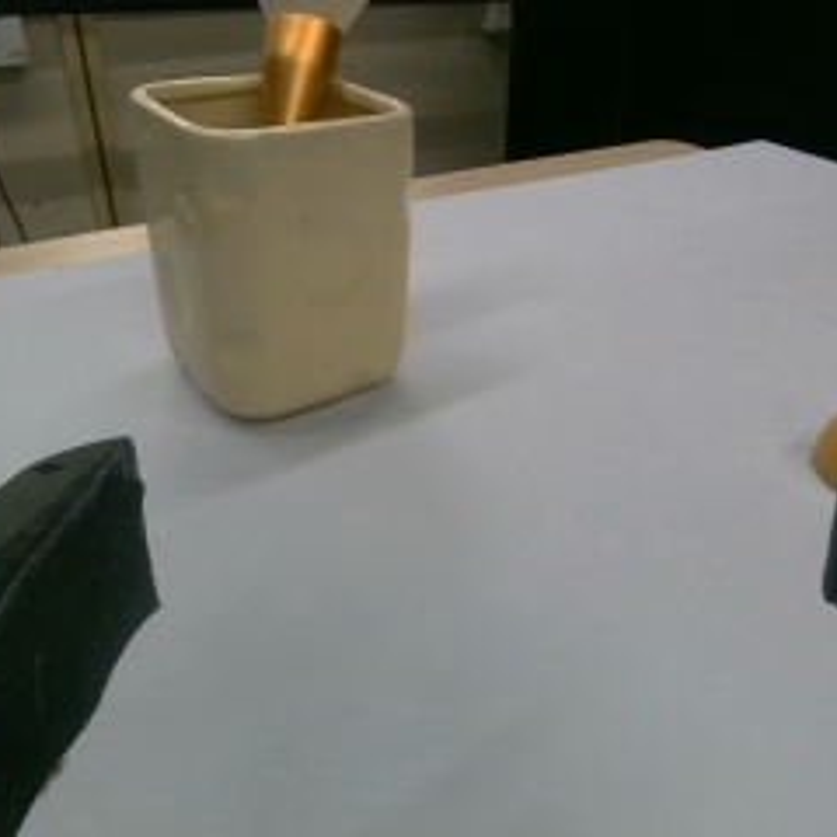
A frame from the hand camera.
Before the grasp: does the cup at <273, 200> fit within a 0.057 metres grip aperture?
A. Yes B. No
B. No
